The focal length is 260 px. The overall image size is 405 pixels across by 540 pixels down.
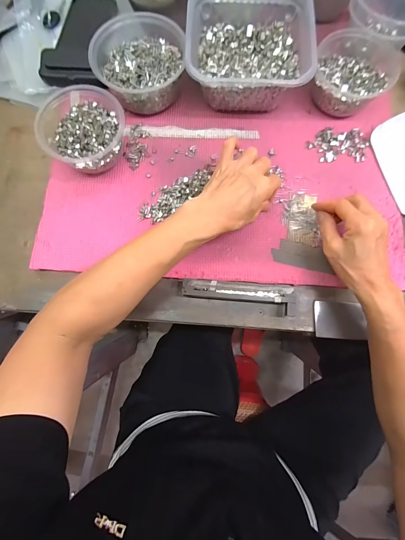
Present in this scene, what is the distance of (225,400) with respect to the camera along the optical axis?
0.565 meters

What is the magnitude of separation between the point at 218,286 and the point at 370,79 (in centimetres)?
38.5

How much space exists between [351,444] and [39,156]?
0.694 metres

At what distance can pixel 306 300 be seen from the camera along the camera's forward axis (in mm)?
371

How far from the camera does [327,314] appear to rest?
36.9 centimetres

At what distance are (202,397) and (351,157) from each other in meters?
0.519

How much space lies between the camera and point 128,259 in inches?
11.07

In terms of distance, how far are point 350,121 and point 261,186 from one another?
23.9cm

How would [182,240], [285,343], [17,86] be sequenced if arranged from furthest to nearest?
[285,343] → [17,86] → [182,240]

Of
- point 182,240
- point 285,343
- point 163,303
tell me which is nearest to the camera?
point 182,240

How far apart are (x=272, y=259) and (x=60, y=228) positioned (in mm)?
306

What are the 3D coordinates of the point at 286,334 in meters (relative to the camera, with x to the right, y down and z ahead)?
(0.321, 0.247, 1.005)

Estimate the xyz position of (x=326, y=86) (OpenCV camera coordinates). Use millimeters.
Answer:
(177, -262, 376)

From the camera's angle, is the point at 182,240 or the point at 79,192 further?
the point at 79,192

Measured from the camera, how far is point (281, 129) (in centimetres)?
41.1

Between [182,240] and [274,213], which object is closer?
[182,240]

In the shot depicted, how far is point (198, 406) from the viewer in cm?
54.8

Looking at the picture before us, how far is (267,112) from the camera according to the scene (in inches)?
16.29

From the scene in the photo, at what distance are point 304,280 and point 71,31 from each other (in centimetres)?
55.8

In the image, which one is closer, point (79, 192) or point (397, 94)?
point (79, 192)

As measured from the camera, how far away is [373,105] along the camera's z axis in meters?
0.417

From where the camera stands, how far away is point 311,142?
0.406 m

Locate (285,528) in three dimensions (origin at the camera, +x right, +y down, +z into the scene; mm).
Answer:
(78, 244, 248)
